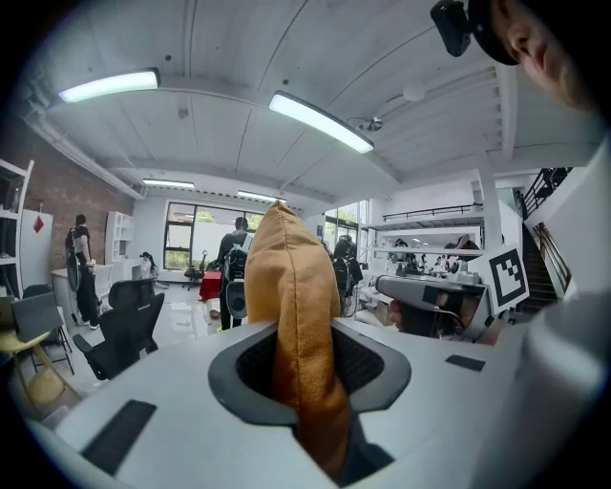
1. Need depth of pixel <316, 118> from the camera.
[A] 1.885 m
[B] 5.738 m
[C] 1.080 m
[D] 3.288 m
C
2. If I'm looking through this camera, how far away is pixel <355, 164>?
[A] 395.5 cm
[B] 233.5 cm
B
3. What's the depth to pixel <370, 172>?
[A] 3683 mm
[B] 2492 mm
B
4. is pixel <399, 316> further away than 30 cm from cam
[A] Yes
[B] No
B
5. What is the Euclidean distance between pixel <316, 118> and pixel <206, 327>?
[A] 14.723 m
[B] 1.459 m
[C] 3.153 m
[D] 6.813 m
C
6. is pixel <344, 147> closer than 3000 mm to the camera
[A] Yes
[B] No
A
